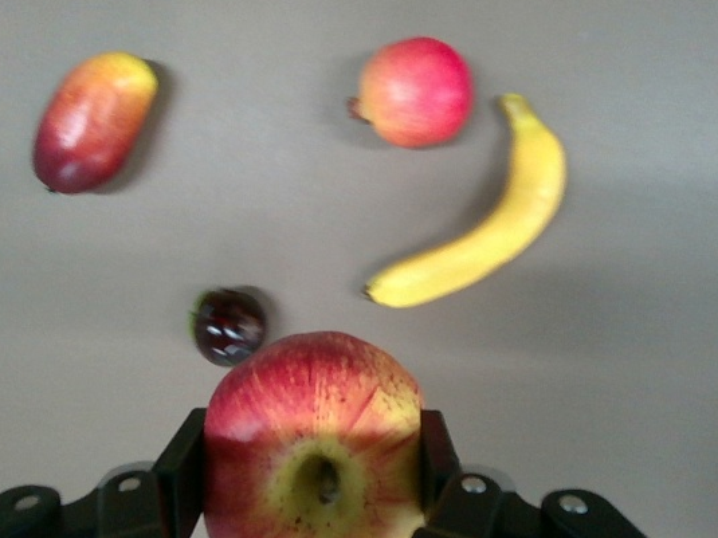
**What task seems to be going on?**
The gripper is picking up or placing an apple among other fruit.

**the depth at the spot at pixel 255,66 in inches?**
~15.9 inches.

**Which is at less depth: the yellow banana seen at 483,238 or the apple seen at 313,396?**
The apple.

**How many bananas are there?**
Just one

**please estimate depth for the spot at pixel 596,101
Use inches.**
~15.6 inches.

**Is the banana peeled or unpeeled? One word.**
Unpeeled

